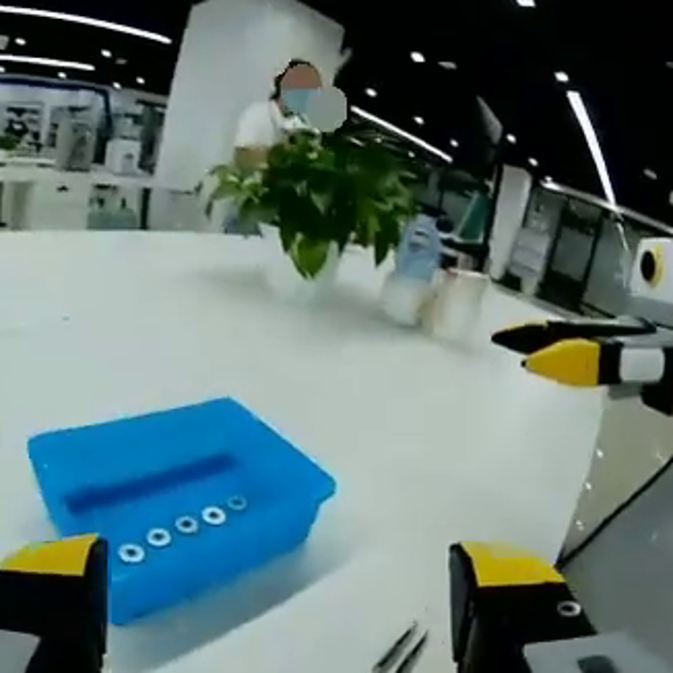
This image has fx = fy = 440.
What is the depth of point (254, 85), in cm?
285.0
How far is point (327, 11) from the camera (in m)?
3.119
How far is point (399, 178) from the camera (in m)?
0.754
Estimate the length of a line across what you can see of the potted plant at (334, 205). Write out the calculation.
Real size ≈ 28.2 cm
Edge pixels: (269, 152), (390, 250)
Size in pixels = sqrt((390 - 269)^2 + (250 - 152)^2) = 156 px
